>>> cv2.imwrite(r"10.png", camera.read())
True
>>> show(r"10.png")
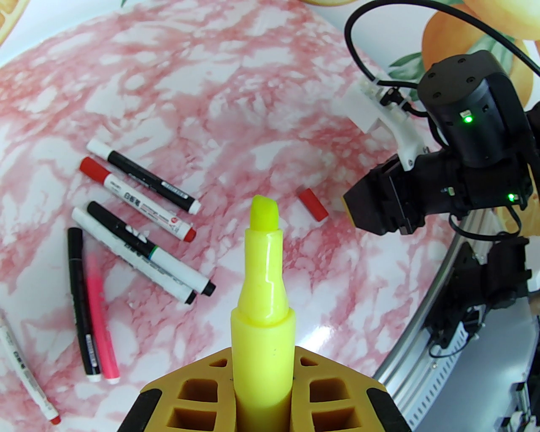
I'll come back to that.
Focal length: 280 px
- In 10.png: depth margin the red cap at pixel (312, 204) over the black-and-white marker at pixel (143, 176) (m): 0.053
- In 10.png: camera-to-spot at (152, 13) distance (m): 0.376
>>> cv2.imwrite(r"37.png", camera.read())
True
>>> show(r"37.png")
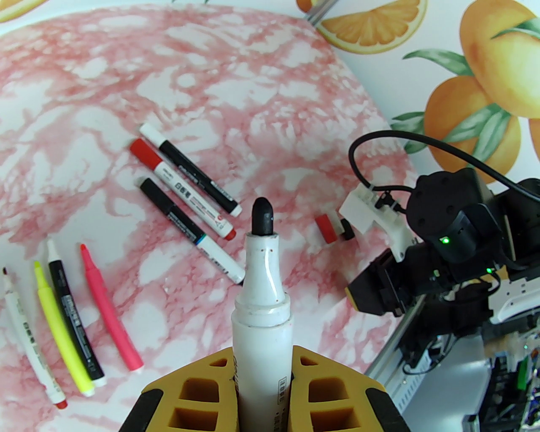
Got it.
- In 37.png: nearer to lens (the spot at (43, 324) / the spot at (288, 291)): spot at (43, 324)
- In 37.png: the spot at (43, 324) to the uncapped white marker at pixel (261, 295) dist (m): 0.233
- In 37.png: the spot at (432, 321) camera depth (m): 0.405
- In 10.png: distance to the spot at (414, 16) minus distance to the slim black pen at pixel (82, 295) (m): 0.204
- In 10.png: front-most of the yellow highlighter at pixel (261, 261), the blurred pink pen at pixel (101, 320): yellow highlighter
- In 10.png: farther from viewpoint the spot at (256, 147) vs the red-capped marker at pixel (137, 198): spot at (256, 147)
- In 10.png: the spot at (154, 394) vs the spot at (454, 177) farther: spot at (454, 177)
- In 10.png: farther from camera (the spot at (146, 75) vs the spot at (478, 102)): spot at (146, 75)
